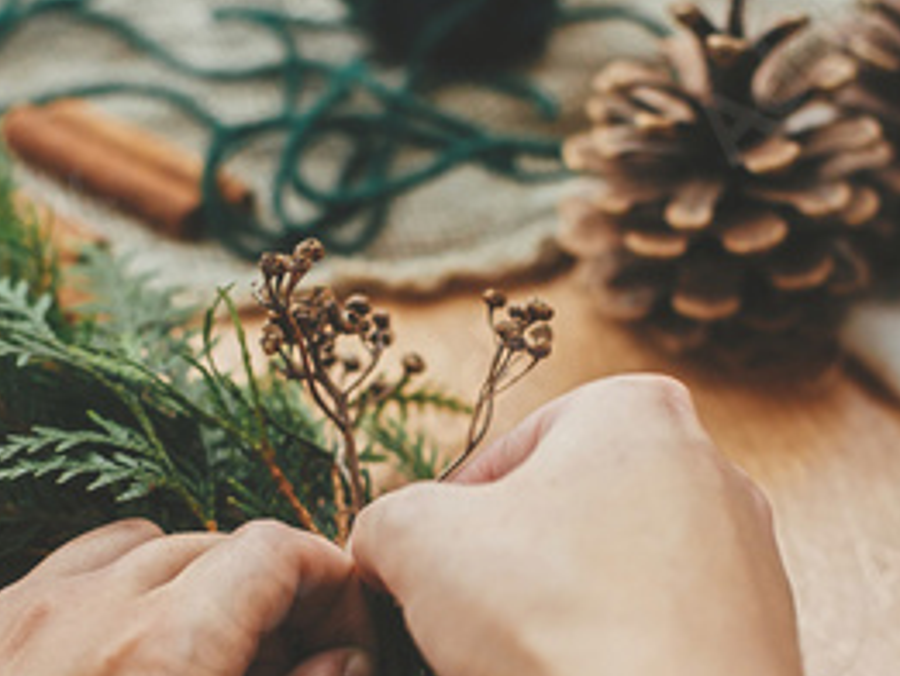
Distance of the small pine cone at 725,191 from the lens (centimeters)?
Answer: 43.2
What's the depth of pixel 81,12 in this frame (centimeters)?
Answer: 57.8
Along the viewing direction, how far away is pixel 543,81 (centimeters)?
Answer: 54.9
